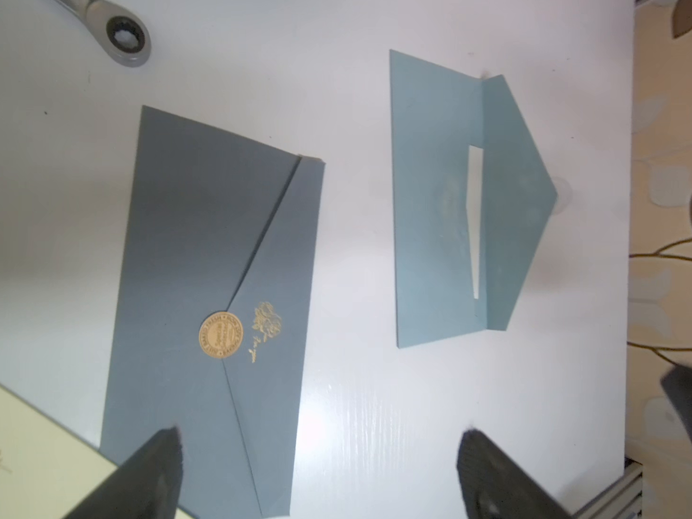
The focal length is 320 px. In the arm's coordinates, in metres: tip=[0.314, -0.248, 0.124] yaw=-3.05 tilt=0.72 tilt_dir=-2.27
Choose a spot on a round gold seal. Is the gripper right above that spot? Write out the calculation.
Round gold seal: at (222, 328)
Going straight down, the gripper lands at: (223, 361)
Error right in the image ~ -0.001 m
Error up in the image ~ 0.018 m
Image right, in the arm's axes = (cos(yaw), sin(yaw)) = (cos(-3.05), sin(-3.05)) = (-0.996, -0.091)
Image up, in the arm's axes = (-sin(yaw), cos(yaw)) = (0.091, -0.996)
Move = error right * image right + error up * image up = -0.001 * (-0.996, -0.091) + 0.018 * (0.091, -0.996) = (0.003, -0.018) m
Goal = tip + move = (0.314, -0.248) + (0.003, -0.018) = (0.317, -0.266) m
Length of the move = sqrt(0.003**2 + (-0.018)**2) = 0.018 m
Lined up (within 0.02 m)? 0.018 < 0.02, so yes
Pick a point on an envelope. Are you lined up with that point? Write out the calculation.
Envelope: at (225, 195)
Going straight down, the gripper lands at: (223, 361)
Error right in the image ~ 0.000 m
Error up in the image ~ 0.091 m
Image right, in the arm's axes = (cos(yaw), sin(yaw)) = (cos(-3.05), sin(-3.05)) = (-0.996, -0.091)
Image up, in the arm's axes = (-sin(yaw), cos(yaw)) = (0.091, -0.996)
Move = error right * image right + error up * image up = 0.000 * (-0.996, -0.091) + 0.091 * (0.091, -0.996) = (0.008, -0.091) m
Goal = tip + move = (0.314, -0.248) + (0.008, -0.091) = (0.322, -0.339) m
Length of the move = sqrt(0.008**2 + (-0.091)**2) = 0.091 m
Lined up (within 0.02 m)? 0.091 >= 0.02, so no
